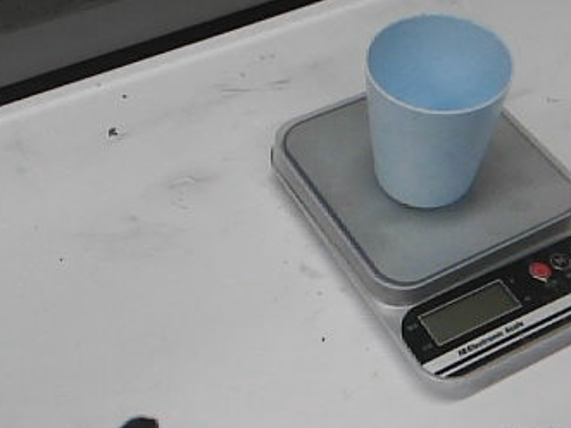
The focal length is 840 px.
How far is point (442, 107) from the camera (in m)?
0.478
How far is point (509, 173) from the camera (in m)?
0.497
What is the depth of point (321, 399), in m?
0.446
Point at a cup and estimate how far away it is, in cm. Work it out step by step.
Location: (437, 68)
Edge pixels: (439, 14), (439, 206)
Size in the image = 206 - 14 = 192 px
True size ~ 10.1 cm
Distance from the camera = focal length * true size / size in the image = 840 * 10.1 / 192 = 44.2 cm
